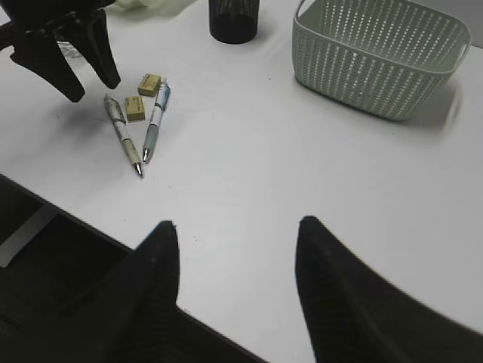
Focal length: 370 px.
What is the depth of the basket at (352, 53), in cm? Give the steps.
True size ≈ 18.7 cm
Edge pixels: (293, 26), (449, 76)
Size in the image = √((449 - 293)² + (76 - 26)²) = 164 px
Distance from the camera = focal length × true size / size in the image = 370 × 18.7 / 164 = 42.2 cm
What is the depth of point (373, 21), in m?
0.543
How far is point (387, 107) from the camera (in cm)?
46.7
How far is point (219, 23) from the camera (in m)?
0.564
